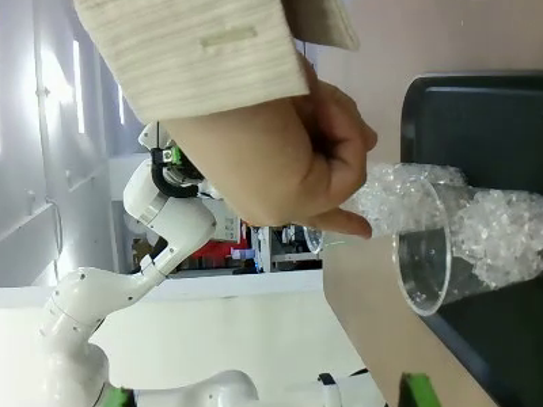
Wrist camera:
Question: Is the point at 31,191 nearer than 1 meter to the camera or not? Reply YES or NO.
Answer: NO

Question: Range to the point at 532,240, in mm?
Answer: 300 millimeters

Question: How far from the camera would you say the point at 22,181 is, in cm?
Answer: 323.3 centimeters

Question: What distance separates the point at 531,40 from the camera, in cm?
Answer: 35.2 centimeters

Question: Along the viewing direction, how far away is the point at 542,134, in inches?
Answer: 13.4 inches

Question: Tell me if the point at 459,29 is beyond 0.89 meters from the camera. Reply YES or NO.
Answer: NO

